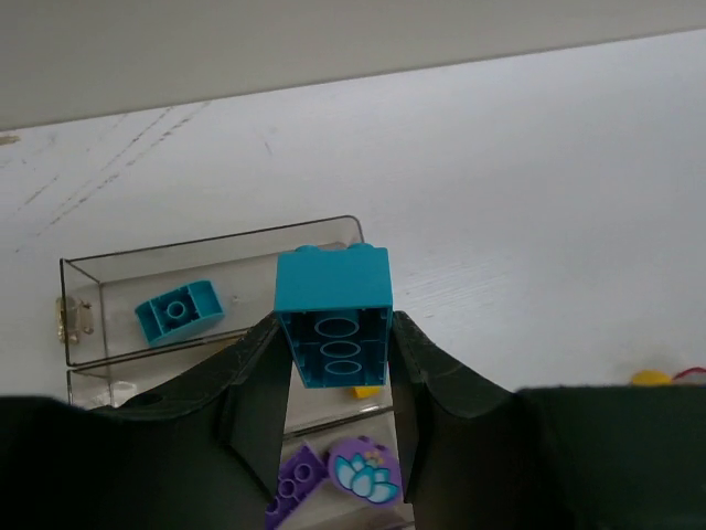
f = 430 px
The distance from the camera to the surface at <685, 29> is 57 centimetres.
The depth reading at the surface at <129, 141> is 41 centimetres.
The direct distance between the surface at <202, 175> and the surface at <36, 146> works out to 15 centimetres.
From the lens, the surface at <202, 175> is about 41 centimetres away.
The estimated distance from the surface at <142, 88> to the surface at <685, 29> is 68 centimetres.
